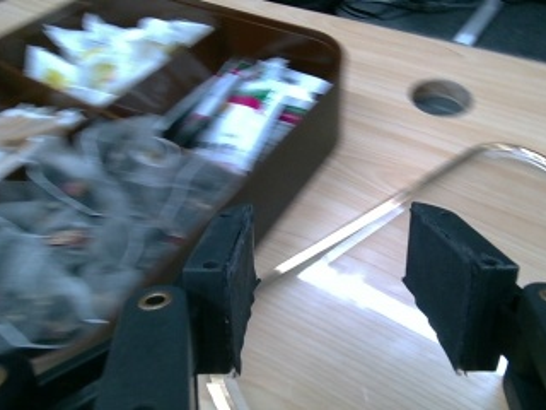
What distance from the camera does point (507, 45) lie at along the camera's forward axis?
55.80 inches

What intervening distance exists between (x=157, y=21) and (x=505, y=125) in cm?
29.2

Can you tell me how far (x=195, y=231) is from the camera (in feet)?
0.539

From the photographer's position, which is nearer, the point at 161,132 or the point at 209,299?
the point at 209,299

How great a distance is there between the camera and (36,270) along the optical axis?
0.563ft

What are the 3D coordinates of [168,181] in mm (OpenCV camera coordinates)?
(-53, -12, 195)

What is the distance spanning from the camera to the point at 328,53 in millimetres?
252

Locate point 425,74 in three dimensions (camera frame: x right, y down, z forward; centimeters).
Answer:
(13.3, -11.4, 31.4)

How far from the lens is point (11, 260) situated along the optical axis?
17.8cm

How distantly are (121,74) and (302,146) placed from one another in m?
0.153

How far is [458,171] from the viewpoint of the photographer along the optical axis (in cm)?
24.6

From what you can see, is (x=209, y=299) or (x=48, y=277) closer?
(x=209, y=299)

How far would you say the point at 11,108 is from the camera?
12.01 inches

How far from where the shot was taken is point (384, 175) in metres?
0.251

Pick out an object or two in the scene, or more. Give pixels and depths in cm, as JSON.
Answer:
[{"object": "dark box", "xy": [306, 128], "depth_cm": 21.2}, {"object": "packets", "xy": [111, 128], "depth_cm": 22.1}]

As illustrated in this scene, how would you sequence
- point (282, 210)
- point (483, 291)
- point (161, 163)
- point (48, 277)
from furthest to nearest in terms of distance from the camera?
point (282, 210), point (161, 163), point (48, 277), point (483, 291)

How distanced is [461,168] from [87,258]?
232 mm
